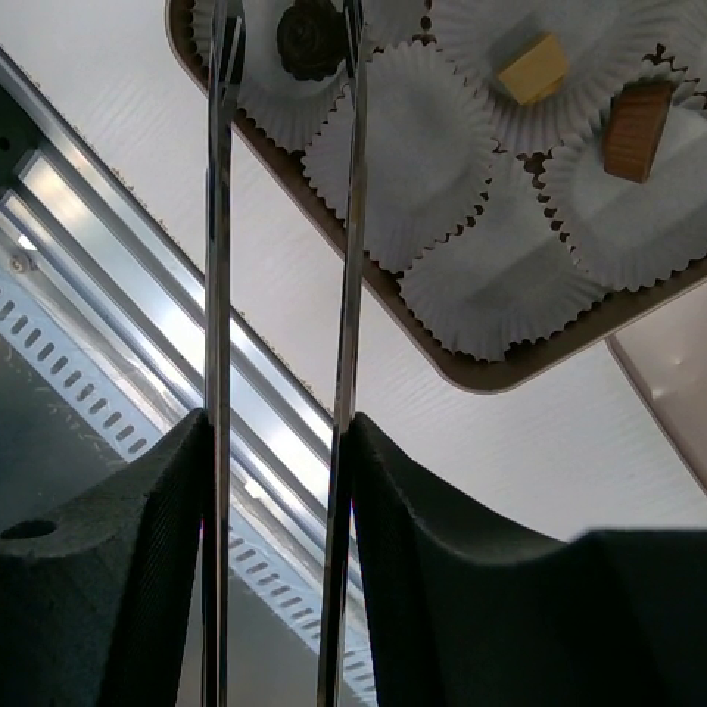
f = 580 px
**Question:** If the camera panned left, would the tray @ (622, 308)'s distance from the centre of the view grow?
**Answer:** Yes.

**Question:** Where, left or right, would the tan cube @ (533, 77) be in a top-bottom flipped copy of the picture?
**Answer:** Right.

